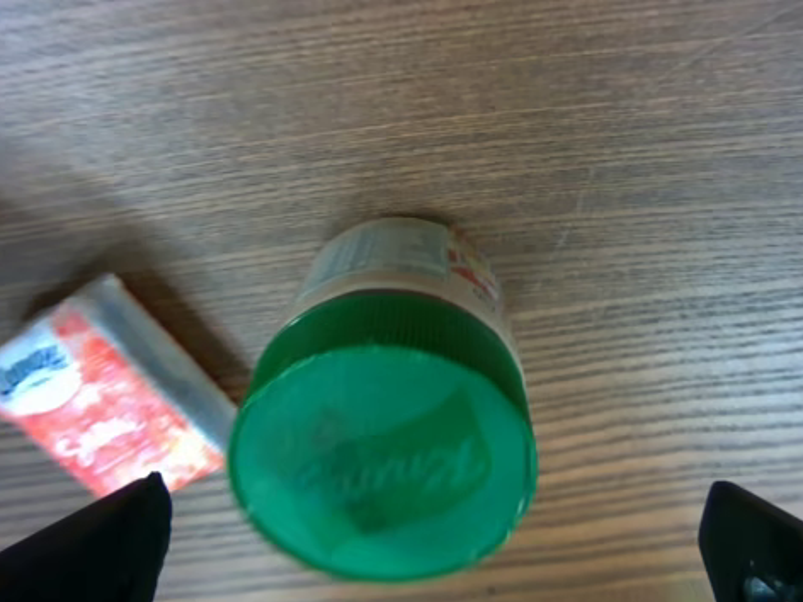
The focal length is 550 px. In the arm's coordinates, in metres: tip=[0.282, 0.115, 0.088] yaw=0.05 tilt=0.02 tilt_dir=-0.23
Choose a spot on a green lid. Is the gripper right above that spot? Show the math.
Green lid: at (381, 449)
Where the gripper would land: (432, 438)
Error right in the picture ≈ -0.010 m
Error up in the picture ≈ -0.002 m
Picture right, in the arm's axes = (cos(yaw), sin(yaw)) = (cos(0.05), sin(0.05)) = (0.999, 0.050)
Picture up, in the arm's axes = (-sin(yaw), cos(yaw)) = (-0.050, 0.999)
Move = error right × picture right + error up × picture up = -0.010 × (0.999, 0.050) + (-0.002) × (-0.050, 0.999) = (-0.010, -0.002) m
Goal = tip + move = (0.282, 0.115) + (-0.010, -0.002) = (0.272, 0.113) m
Distance to move = √((-0.010)² + (-0.002)²) = 0.010 m
Lined up (within 0.02 m)? 0.010 < 0.02, so yes
